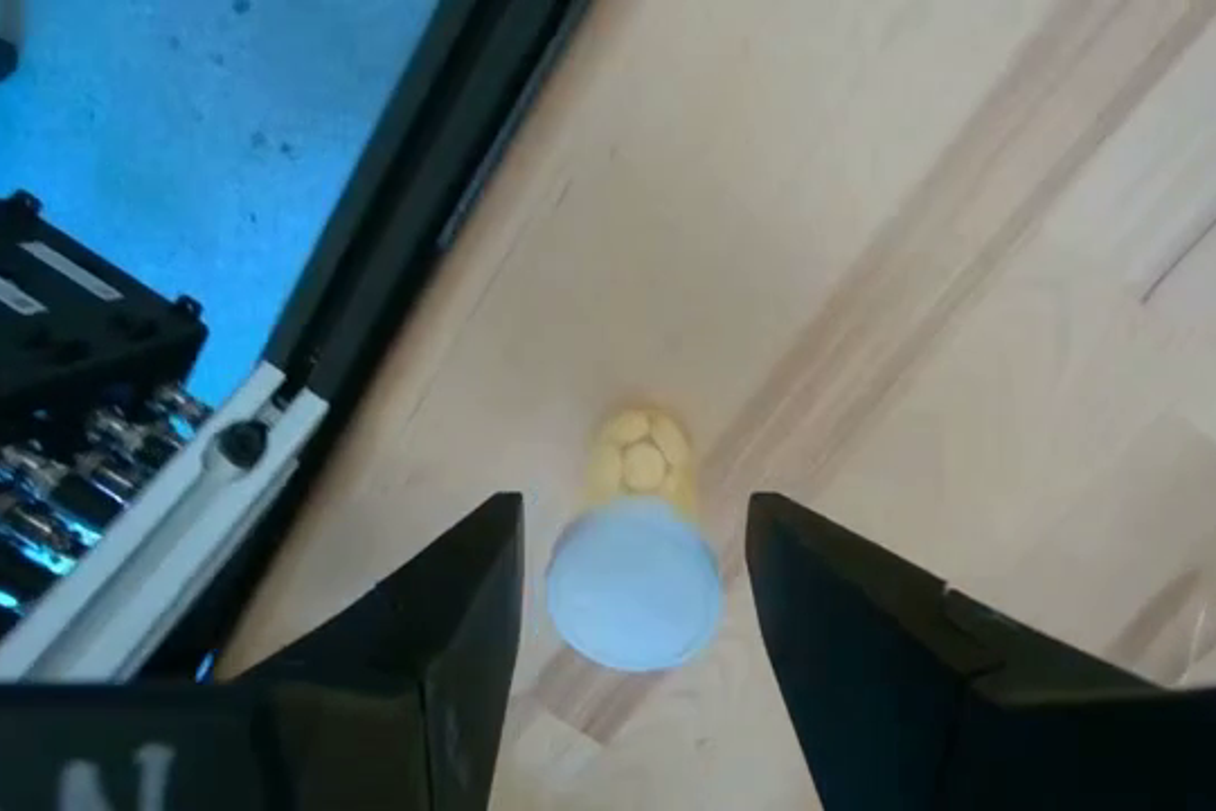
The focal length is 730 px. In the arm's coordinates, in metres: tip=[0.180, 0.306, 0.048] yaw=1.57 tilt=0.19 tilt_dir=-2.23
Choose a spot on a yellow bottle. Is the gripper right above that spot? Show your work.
Yellow bottle: at (633, 577)
Where the gripper would land: (644, 525)
Error right in the image ≈ -0.001 m
Error up in the image ≈ -0.008 m
Image right, in the arm's axes = (cos(yaw), sin(yaw)) = (cos(1.57), sin(1.57)) = (0.001, 1.000)
Image up, in the arm's axes = (-sin(yaw), cos(yaw)) = (-1.000, 0.001)
Move = error right × image right + error up × image up = -0.001 × (0.001, 1.000) + (-0.008) × (-1.000, 0.001) = (0.008, -0.001) m
Target = tip + move = (0.180, 0.306) + (0.008, -0.001) = (0.188, 0.305) m
Length of the move = √(0.008² + (-0.001)²) = 0.008 m
Lined up (within 0.02 m)? 0.008 < 0.02, so yes
